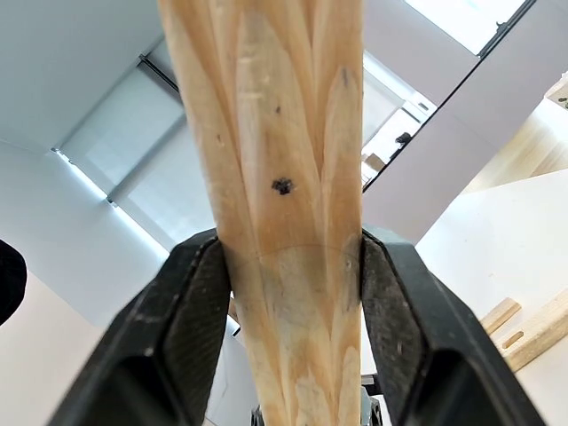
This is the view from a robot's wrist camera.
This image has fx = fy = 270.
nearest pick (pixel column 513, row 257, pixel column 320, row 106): pixel column 320, row 106
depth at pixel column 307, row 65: 6 cm
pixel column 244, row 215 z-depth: 7 cm
